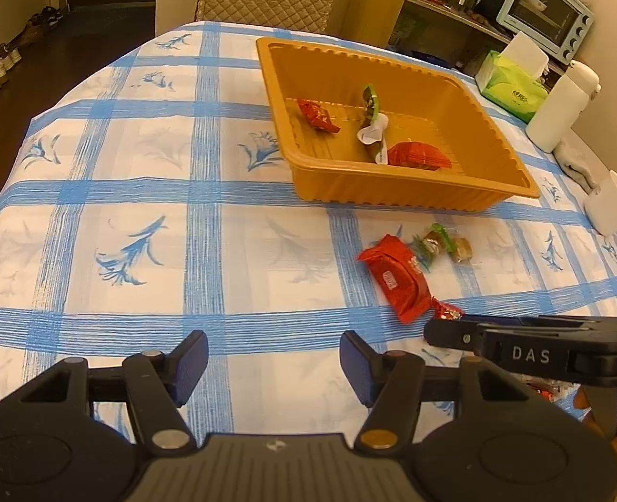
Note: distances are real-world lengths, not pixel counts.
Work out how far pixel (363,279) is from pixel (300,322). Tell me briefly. Roughly 64 millimeters.
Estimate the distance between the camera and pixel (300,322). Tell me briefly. It's 240 millimeters away.
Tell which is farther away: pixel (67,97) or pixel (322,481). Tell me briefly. Pixel (67,97).
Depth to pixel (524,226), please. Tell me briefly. About 378 millimeters from the camera.
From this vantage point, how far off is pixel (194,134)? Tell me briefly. Its depth is about 315 millimeters.
